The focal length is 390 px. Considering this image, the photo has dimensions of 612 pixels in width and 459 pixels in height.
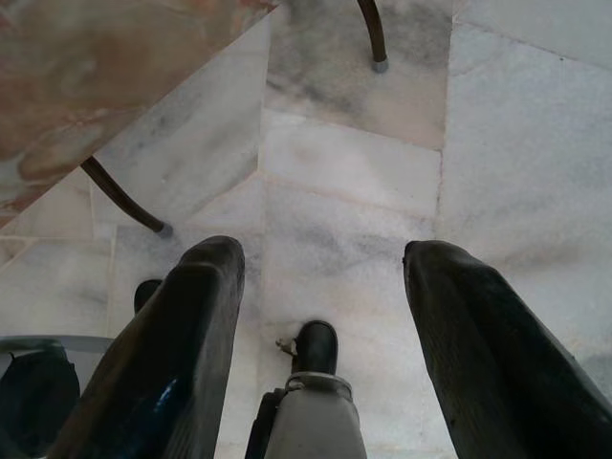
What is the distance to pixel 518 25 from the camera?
26.44 inches

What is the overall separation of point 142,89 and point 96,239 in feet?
1.21

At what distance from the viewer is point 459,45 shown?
67.3 centimetres

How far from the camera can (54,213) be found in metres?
0.69

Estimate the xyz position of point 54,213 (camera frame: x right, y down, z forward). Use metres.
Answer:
(-0.449, -0.022, 0.689)

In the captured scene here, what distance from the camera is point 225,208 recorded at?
68.1 centimetres

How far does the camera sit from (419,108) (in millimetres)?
672

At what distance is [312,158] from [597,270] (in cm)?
51.9

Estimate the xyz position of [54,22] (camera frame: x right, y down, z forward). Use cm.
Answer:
(-19.3, -15.6, 29.6)

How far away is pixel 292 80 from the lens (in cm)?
68.3

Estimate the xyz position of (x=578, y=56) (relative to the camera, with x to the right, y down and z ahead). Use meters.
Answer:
(0.472, -0.293, 0.670)

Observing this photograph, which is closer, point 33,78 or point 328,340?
point 33,78

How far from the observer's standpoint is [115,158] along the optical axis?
684 millimetres

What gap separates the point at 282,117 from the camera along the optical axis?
2.242ft

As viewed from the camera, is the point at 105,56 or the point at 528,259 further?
the point at 528,259

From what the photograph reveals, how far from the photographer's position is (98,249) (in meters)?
0.69

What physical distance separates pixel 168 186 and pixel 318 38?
14.67 inches

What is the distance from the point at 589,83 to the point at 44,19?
0.79 m

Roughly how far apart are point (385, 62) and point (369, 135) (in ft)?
0.43

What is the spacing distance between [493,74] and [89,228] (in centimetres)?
76.2

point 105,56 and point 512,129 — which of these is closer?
point 105,56
